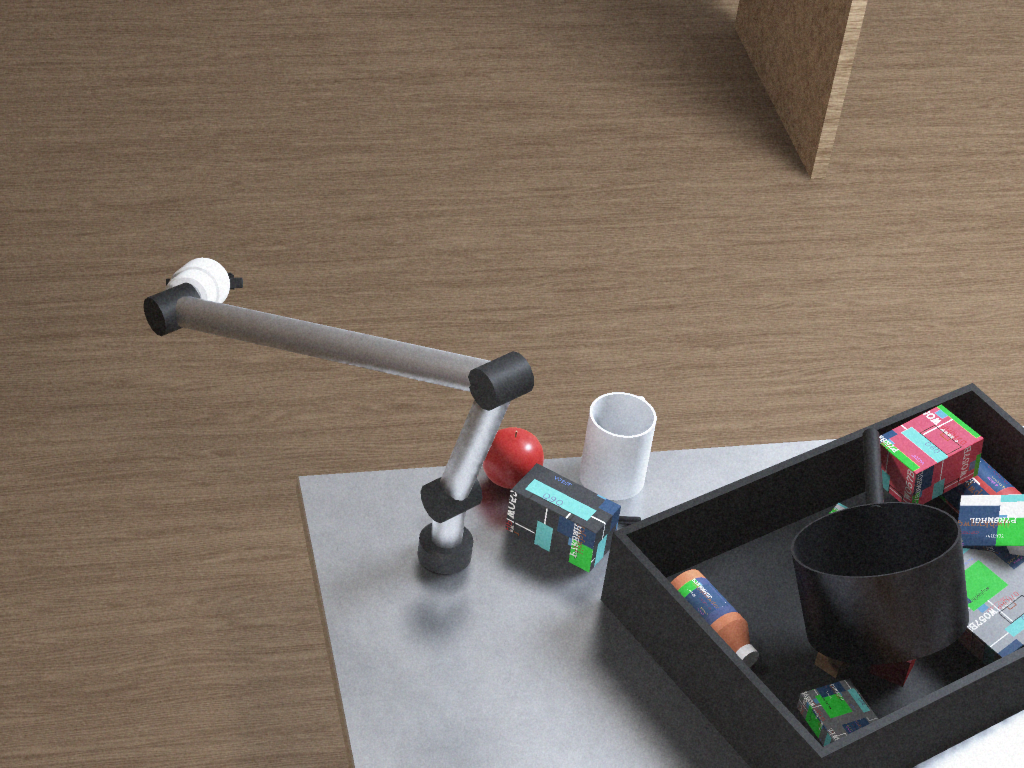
If you measured straight from the spot at (751, 626) to the box at pixel (835, 710) with a ruler, what would you get? Use m.

roughly 0.18 m

If you measured straight from the spot at (33, 605) to the mug at pixel (617, 445) with a ruler, what would you get? Use m.

roughly 1.16 m

If you measured straight from the spot at (547, 527) to the spot at (2, 99) with a ruler, what would you get? Use m.

roughly 2.20 m

If you measured straight from the spot at (569, 344) to the spot at (606, 501) with a ruler, what would you get? Use m.

roughly 1.36 m

the depth at the box at pixel (835, 710)? Use m.

roughly 2.67 m

